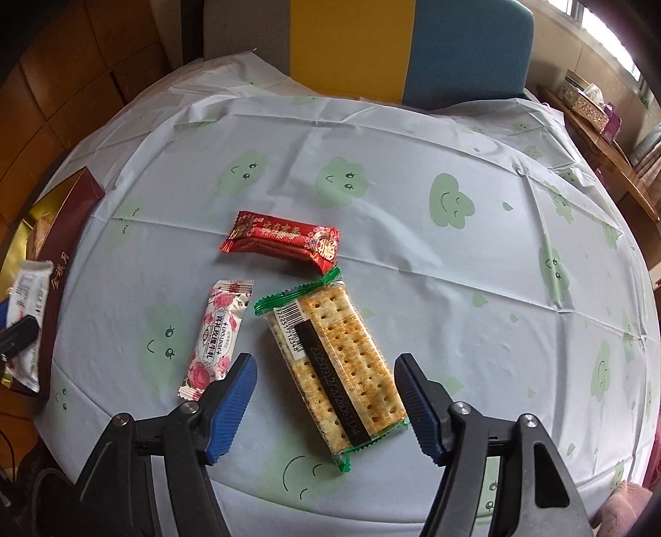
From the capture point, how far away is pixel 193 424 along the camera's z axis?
0.068 metres

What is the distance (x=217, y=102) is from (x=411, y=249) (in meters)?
0.361

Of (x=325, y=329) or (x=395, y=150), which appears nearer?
(x=325, y=329)

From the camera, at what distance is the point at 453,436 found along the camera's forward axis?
63 mm

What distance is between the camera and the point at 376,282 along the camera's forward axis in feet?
0.540

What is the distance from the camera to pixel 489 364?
0.454ft

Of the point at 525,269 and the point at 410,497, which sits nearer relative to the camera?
the point at 410,497

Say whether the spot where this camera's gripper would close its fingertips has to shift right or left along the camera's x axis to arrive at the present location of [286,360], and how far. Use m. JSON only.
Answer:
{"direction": "left", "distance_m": 0.021}

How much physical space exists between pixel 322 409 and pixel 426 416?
59mm

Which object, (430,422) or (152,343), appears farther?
(152,343)

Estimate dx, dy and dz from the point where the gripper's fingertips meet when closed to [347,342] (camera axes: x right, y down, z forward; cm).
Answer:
(1.1, -0.8, 0.3)

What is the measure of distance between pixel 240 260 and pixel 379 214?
10.9 centimetres

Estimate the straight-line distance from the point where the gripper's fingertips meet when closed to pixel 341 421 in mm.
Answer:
34

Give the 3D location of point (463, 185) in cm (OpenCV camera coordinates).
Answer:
(13.2, -9.8, 20.1)

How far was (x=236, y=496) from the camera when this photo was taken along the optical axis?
4.20 inches

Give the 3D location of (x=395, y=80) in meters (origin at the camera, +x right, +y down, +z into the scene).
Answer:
(0.210, -0.621, 0.545)

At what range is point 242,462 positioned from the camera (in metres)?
0.117

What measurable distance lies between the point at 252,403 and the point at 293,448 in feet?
0.116

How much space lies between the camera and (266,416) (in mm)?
130

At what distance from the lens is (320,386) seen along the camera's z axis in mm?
123

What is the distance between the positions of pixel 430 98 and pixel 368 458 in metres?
0.846

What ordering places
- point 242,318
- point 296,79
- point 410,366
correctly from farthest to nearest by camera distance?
1. point 296,79
2. point 242,318
3. point 410,366

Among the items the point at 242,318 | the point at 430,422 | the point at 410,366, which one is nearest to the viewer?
the point at 430,422

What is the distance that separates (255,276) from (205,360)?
0.065 meters

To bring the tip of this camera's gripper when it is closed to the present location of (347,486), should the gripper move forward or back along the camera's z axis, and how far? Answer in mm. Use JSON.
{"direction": "back", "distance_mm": 18}

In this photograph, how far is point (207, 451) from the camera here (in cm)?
5.9

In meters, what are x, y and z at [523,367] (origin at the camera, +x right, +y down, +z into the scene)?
(0.142, 0.056, 0.135)
